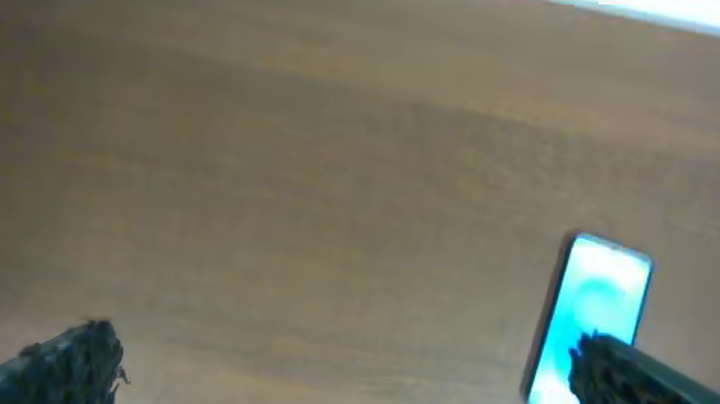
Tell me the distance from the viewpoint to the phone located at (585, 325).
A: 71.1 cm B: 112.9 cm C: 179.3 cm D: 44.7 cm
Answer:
D
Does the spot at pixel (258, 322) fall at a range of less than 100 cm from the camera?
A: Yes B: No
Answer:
A
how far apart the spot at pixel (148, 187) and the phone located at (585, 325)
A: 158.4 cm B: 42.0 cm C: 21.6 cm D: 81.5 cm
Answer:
B
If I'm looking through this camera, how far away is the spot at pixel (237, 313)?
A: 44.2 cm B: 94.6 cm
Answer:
A
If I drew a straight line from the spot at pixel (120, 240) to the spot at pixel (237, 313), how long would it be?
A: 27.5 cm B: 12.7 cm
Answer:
B
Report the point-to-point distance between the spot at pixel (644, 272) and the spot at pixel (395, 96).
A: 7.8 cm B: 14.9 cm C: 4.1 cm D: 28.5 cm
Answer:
D
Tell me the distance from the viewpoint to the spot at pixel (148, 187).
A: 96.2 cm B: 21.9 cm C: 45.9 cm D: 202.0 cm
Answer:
C
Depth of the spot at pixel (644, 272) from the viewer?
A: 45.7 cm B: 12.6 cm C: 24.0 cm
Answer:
A
